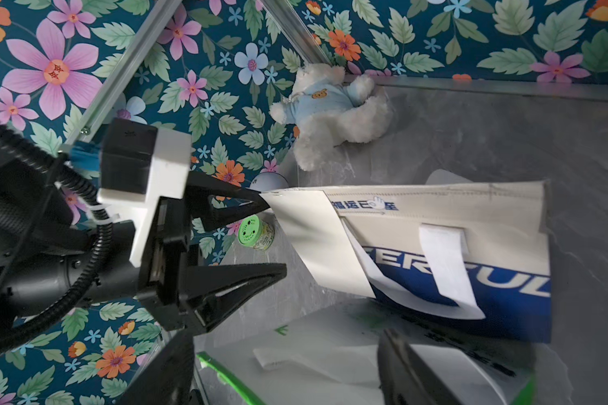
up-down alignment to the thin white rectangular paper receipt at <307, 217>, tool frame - down by 3.7 centimeters
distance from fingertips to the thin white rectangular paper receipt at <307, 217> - 14.2 centimeters
